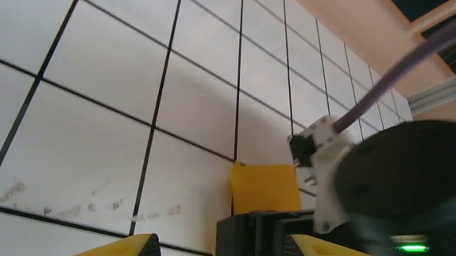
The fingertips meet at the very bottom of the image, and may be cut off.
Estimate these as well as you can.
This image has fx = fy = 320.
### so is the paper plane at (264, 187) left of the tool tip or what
no

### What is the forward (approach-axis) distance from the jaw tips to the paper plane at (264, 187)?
roughly 20.0 centimetres

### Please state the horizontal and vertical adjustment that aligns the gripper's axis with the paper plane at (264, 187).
right by 4.6 centimetres; down by 12.3 centimetres

